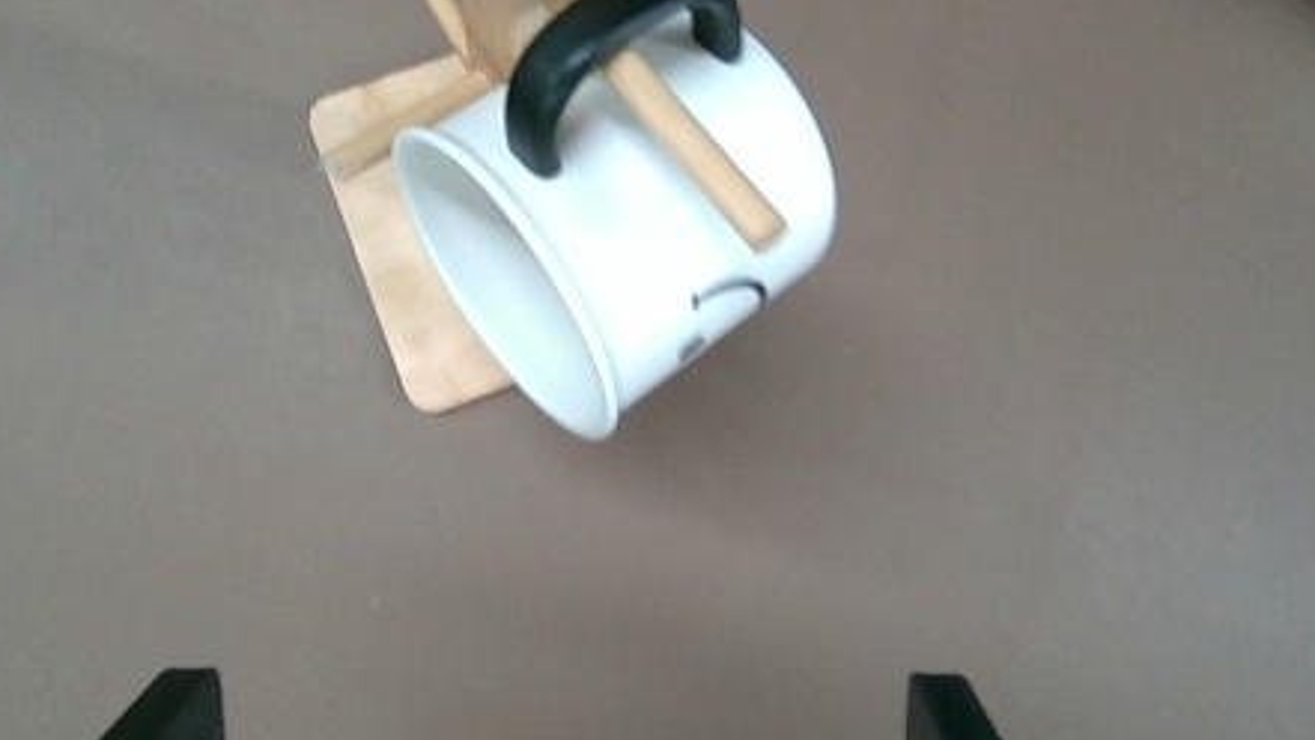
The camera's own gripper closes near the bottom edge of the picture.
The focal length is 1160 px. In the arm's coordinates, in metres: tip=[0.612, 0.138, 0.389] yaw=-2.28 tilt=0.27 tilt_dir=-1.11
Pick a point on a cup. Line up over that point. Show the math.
Cup: at (660, 246)
Going straight down, the gripper lands at: (532, 562)
Error right in the picture ≈ 0.026 m
Error up in the picture ≈ 0.091 m
Picture right, in the arm's axes = (cos(yaw), sin(yaw)) = (cos(-2.28), sin(-2.28)) = (-0.651, -0.759)
Picture up, in the arm's axes = (-sin(yaw), cos(yaw)) = (0.759, -0.651)
Move = error right × picture right + error up × picture up = 0.026 × (-0.651, -0.759) + 0.091 × (0.759, -0.651) = (0.052, -0.079) m
New position = tip + move = (0.612, 0.138) + (0.052, -0.079) = (0.664, 0.059) m
Length of the move = √(0.052² + (-0.079)²) = 0.095 m
Lined up before moving (within 0.02 m)? 0.095 ≥ 0.02, so no
